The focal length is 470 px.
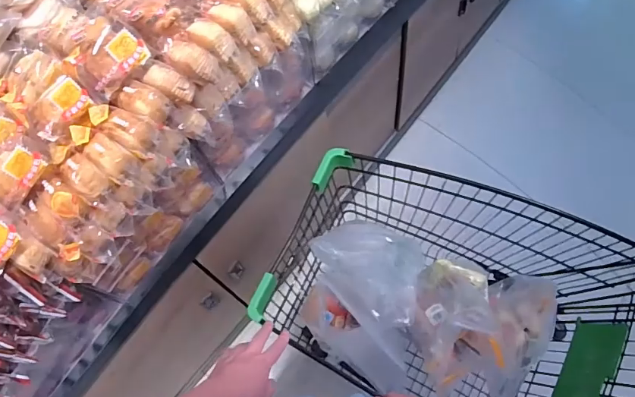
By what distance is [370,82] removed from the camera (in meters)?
1.216

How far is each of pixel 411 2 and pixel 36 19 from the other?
35.63 inches

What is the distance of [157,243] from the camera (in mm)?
823

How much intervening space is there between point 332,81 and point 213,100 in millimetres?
400

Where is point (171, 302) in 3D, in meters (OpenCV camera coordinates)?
(-0.309, 0.218, 0.943)

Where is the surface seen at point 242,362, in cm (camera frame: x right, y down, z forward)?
(-10.4, 23.2, 63.0)

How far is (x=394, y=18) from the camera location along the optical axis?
3.729 ft

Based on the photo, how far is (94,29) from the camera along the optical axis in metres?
0.594

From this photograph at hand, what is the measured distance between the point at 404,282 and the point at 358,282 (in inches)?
5.24

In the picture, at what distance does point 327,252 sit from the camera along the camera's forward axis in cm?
80.7

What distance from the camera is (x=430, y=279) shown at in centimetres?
101.3

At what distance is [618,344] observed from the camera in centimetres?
74.3

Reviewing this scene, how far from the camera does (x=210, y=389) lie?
557 millimetres

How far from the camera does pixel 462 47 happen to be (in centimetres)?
174.2

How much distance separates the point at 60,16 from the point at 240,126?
1.276 feet

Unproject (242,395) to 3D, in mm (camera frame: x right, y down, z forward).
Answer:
(-96, 260, 576)
